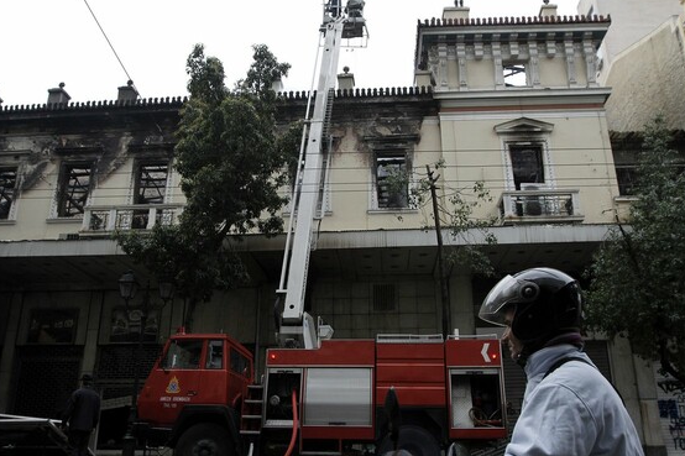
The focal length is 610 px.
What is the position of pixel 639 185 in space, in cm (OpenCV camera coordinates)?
(692, -98, 1433)

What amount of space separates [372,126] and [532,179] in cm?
483

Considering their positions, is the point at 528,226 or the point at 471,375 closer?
the point at 471,375

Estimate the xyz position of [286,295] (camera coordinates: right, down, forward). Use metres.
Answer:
(-1.07, 1.30, 11.68)

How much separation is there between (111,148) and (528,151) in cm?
1250

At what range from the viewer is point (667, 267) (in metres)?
12.3

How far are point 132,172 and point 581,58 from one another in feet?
45.5

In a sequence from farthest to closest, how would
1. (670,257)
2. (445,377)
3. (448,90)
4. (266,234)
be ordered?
(448,90) > (266,234) > (670,257) > (445,377)

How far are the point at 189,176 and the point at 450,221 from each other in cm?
682

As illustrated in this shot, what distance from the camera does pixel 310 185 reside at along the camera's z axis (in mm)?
13068

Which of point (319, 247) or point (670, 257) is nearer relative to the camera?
point (670, 257)

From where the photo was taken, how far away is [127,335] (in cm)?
1740

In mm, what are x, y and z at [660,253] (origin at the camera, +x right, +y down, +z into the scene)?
(6437, 525, 12457)

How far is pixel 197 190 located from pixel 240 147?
133 centimetres

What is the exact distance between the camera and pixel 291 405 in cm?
1061

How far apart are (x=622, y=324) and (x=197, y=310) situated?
35.9 ft

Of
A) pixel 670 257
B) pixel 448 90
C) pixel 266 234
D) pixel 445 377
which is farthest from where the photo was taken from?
pixel 448 90

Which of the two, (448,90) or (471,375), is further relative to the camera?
(448,90)

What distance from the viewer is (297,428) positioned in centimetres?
1008

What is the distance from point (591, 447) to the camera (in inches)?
63.9

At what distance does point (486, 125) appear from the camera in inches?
700

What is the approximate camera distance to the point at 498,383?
33.9 ft

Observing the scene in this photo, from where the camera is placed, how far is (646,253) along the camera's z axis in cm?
1273
